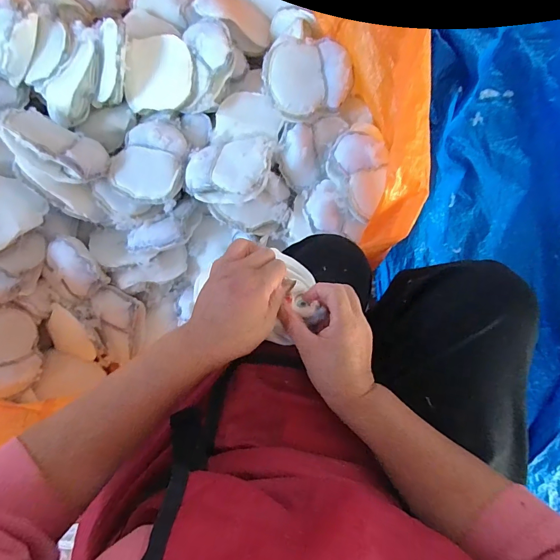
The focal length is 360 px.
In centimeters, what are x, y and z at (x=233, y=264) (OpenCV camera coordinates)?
(-4.8, -1.5, 37.2)

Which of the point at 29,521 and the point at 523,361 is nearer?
the point at 29,521

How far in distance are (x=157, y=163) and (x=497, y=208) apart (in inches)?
29.27

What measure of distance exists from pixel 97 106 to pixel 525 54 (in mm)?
1010

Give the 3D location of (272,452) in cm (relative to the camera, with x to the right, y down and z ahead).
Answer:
(-0.7, 16.4, 34.7)

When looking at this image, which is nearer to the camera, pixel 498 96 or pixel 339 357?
pixel 339 357

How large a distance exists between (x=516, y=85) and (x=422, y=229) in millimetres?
452

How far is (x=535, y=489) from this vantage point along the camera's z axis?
0.692 metres

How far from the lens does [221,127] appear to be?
2.495 ft

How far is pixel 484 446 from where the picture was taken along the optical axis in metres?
0.366

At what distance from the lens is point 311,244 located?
0.491 meters

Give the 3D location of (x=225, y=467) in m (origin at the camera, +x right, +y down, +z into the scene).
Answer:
(-0.049, 0.168, 0.327)

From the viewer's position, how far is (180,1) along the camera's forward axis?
81.7 centimetres

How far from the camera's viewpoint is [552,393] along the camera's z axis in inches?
28.29

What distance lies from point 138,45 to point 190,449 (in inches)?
29.41

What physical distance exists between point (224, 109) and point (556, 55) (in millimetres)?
812

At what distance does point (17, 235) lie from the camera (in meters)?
0.654

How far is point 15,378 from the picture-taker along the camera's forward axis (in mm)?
673

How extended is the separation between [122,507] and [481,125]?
40.67 inches

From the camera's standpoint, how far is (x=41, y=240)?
69.3 cm

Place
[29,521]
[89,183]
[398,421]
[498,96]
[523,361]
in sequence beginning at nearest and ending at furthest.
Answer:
1. [29,521]
2. [398,421]
3. [523,361]
4. [89,183]
5. [498,96]

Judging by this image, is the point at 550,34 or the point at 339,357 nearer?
the point at 339,357

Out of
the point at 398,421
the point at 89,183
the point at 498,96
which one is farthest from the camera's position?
the point at 498,96
